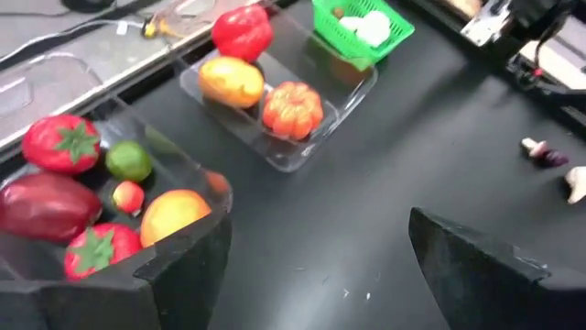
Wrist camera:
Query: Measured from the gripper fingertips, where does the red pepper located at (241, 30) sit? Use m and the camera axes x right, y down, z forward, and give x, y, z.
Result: -0.086, -0.209, 0.300
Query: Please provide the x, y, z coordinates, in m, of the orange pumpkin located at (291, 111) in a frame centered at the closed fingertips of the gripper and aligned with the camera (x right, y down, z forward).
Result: -0.015, -0.093, 0.279
